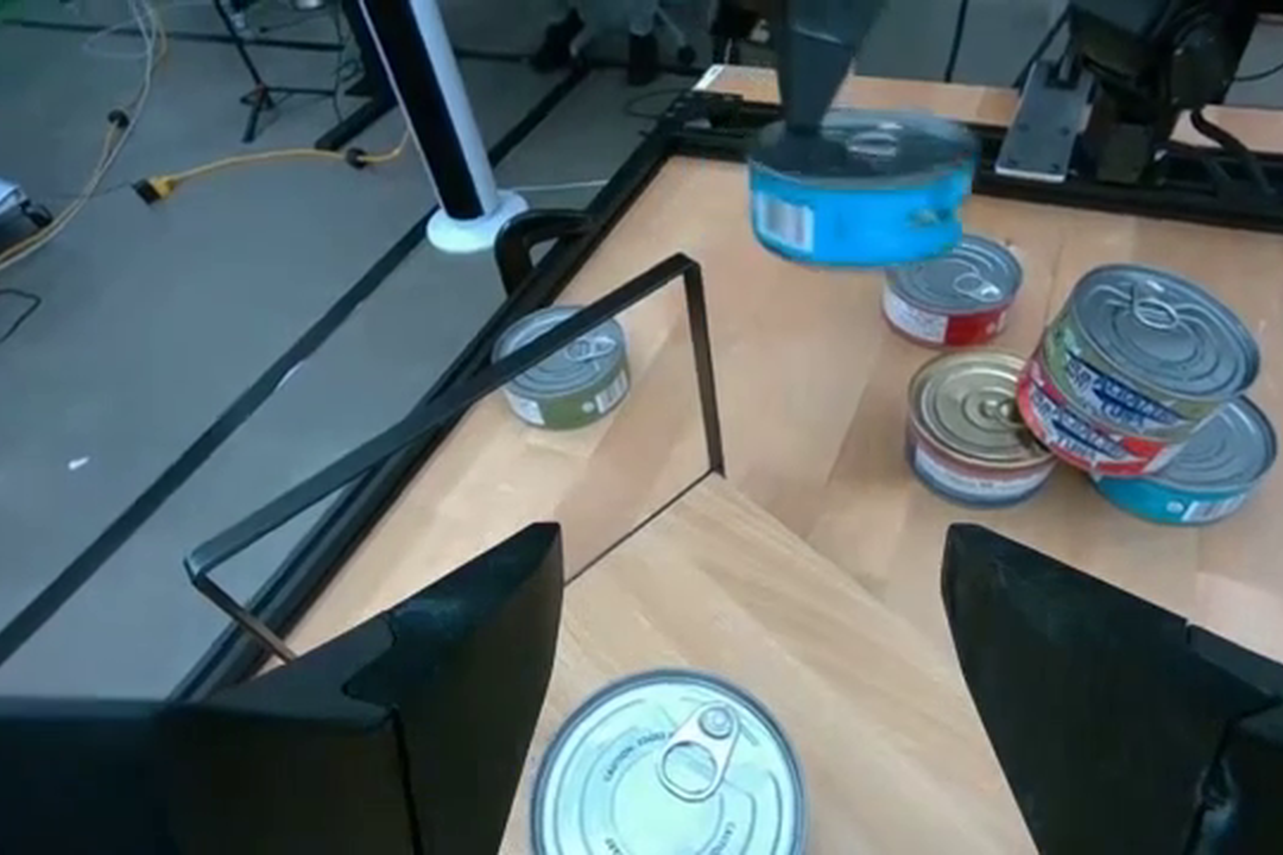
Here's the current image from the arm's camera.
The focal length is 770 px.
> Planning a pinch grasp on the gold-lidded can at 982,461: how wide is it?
around 6.2 cm
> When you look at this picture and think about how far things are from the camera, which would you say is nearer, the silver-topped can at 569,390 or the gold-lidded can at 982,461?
the gold-lidded can
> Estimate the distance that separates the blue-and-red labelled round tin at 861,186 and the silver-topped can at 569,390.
around 25.1 cm
